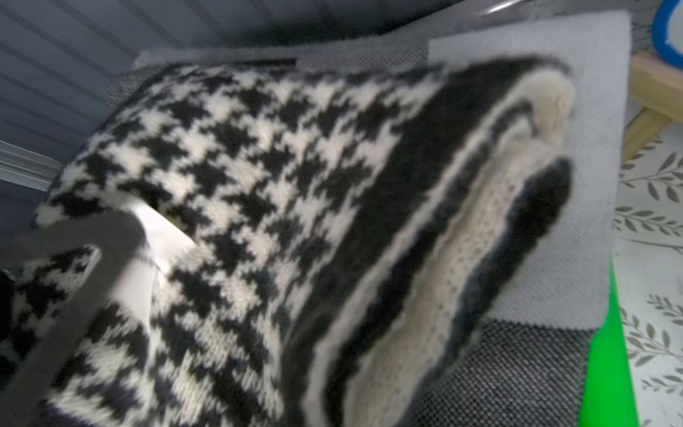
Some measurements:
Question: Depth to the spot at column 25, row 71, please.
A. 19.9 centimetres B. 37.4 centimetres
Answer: B.

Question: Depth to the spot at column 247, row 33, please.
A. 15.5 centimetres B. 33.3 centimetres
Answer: B.

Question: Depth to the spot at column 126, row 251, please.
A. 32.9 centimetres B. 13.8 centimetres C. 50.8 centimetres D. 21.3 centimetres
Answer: B.

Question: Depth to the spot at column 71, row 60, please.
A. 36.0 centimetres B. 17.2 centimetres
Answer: A.

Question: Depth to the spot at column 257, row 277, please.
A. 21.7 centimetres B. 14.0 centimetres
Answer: B.

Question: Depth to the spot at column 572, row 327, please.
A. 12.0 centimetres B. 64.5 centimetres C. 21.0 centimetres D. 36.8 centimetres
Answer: A.

